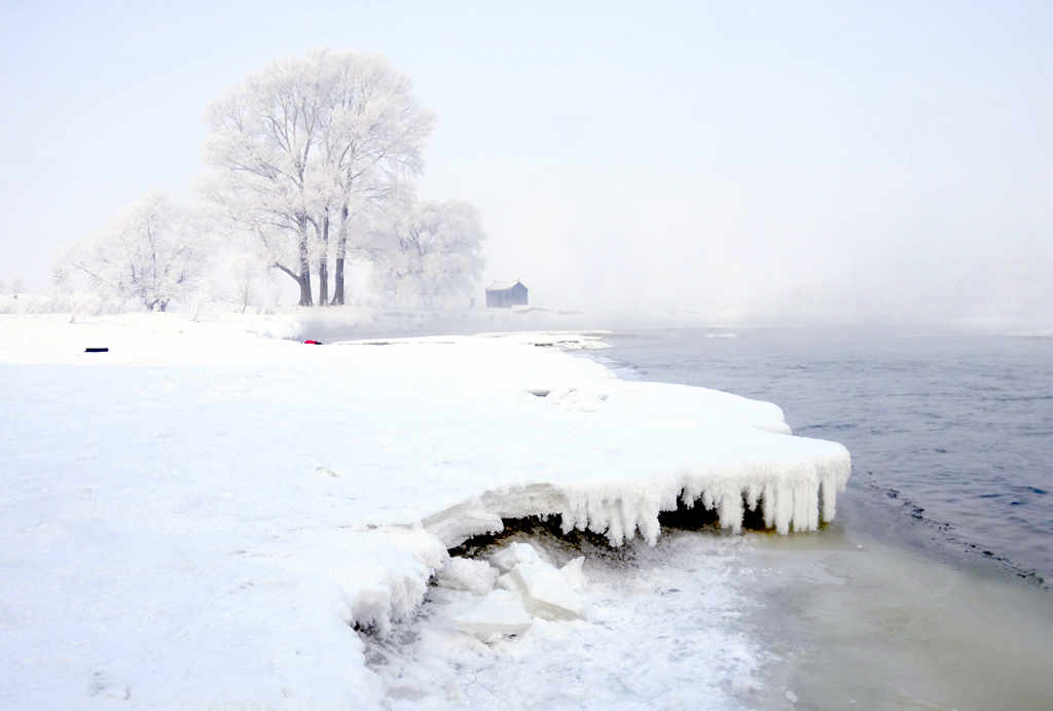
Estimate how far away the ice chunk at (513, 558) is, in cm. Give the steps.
Edges: (491, 561), (538, 551)
Actual size: about 36.0 cm
Size in the image = sqrt((538 - 491)^2 + (561 - 551)^2) = 48 px
Focal length: about 640 px
Distance = focal length * actual size / size in the image = 640 * 36.0 / 48 = 480.0 cm
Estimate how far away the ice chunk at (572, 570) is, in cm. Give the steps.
Edges: (574, 557), (574, 589)
Actual size: about 23.6 cm
Size in the image = 589 - 557 = 32 px
Distance = focal length * actual size / size in the image = 640 * 23.6 / 32 = 472.0 cm
